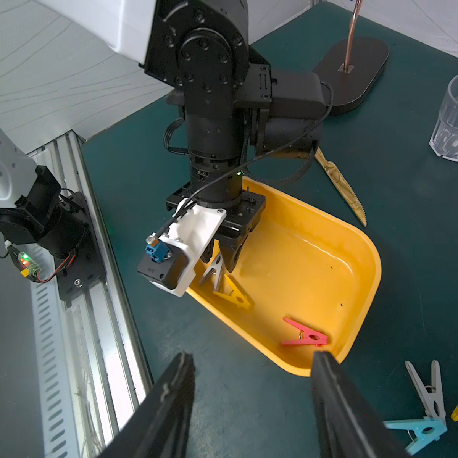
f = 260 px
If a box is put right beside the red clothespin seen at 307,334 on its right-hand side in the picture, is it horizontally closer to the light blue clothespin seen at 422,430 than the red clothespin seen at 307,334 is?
yes
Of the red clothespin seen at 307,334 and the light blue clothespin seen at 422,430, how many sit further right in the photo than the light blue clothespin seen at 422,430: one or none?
none
